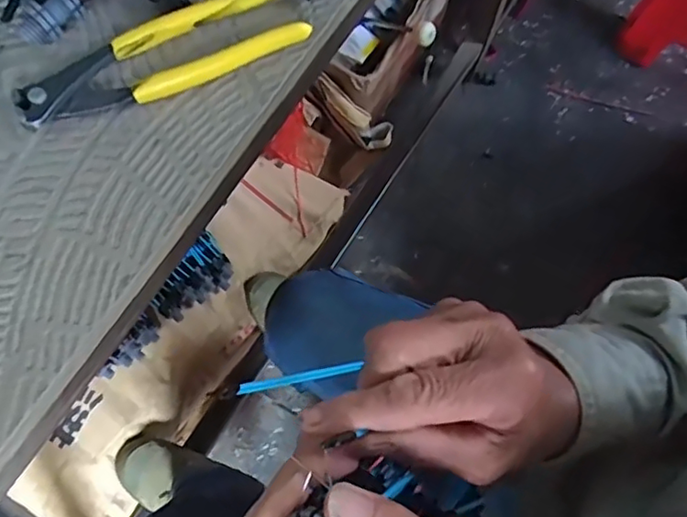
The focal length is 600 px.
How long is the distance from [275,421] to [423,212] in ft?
1.50

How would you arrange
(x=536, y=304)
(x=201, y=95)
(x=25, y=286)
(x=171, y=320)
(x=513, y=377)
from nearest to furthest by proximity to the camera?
(x=513, y=377)
(x=25, y=286)
(x=201, y=95)
(x=171, y=320)
(x=536, y=304)

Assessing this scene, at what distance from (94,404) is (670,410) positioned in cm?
73.5

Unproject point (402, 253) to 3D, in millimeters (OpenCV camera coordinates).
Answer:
(106, -8, 1085)

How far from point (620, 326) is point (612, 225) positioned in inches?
33.62

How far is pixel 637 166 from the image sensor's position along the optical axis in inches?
44.73

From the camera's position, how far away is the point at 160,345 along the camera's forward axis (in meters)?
0.84

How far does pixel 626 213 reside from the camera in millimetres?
1091

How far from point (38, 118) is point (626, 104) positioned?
3.685 feet

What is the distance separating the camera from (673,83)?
1188 mm

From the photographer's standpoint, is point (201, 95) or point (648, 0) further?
point (648, 0)

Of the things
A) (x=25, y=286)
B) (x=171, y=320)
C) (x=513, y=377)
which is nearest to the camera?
(x=513, y=377)

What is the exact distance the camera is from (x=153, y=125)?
0.33 meters

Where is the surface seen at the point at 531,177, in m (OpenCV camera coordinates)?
(0.359, -0.154, 1.151)

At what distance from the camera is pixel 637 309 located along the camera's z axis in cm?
32.9

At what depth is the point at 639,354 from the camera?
308mm

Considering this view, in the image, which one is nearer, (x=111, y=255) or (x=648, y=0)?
(x=111, y=255)

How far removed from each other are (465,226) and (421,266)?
0.388 feet

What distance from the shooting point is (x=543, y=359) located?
0.29 m

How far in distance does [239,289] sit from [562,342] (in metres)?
0.66

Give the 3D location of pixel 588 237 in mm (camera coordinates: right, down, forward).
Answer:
(449, -39, 1107)

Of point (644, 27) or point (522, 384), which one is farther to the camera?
point (644, 27)

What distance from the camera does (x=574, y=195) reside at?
3.732 ft
